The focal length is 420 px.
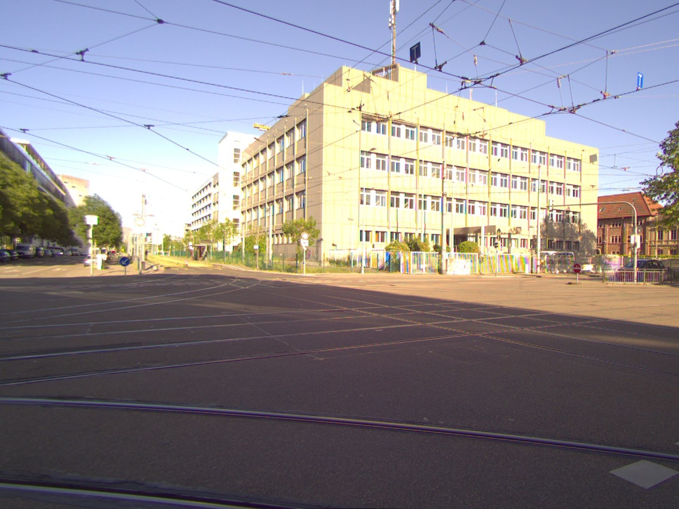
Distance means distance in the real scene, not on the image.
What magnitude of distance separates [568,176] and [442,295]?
70.4 metres

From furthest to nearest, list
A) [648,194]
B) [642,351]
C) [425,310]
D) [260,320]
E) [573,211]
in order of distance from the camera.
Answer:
1. [573,211]
2. [648,194]
3. [425,310]
4. [260,320]
5. [642,351]

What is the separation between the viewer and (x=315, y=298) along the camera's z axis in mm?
15641

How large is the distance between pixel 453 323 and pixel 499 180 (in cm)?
6226

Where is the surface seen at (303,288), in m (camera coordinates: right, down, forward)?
(-1.72, 1.58, 20.22)

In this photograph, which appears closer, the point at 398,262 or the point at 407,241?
the point at 398,262

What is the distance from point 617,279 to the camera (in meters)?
28.3

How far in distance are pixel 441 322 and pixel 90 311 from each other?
9.74m

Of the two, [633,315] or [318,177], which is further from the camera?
[318,177]

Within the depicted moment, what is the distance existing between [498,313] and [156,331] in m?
8.65

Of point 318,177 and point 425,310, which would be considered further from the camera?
point 318,177

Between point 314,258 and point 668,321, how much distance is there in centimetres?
4440

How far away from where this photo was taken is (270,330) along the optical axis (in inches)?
353

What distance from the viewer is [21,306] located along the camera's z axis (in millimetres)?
13356

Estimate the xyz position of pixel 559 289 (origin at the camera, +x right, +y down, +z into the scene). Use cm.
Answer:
(1073, 166, 1985)

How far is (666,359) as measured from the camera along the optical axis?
20.7 feet

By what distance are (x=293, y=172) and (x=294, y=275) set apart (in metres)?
28.7

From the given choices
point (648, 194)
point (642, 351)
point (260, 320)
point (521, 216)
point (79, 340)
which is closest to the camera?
point (642, 351)

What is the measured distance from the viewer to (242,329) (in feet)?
30.1

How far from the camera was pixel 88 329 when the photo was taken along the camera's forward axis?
9.24m

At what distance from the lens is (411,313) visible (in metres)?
11.6

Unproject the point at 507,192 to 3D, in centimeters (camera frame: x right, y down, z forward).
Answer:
(2728, -965, 6646)

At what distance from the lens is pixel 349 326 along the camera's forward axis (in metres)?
9.45
